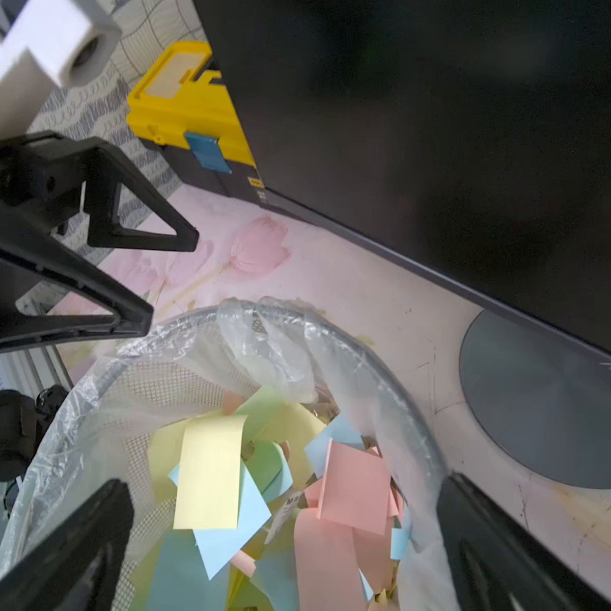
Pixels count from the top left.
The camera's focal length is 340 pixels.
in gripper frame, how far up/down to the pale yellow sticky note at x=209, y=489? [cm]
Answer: down: 12.7
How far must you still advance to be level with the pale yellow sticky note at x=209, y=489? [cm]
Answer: 9.4
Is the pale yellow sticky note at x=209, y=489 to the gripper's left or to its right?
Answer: left
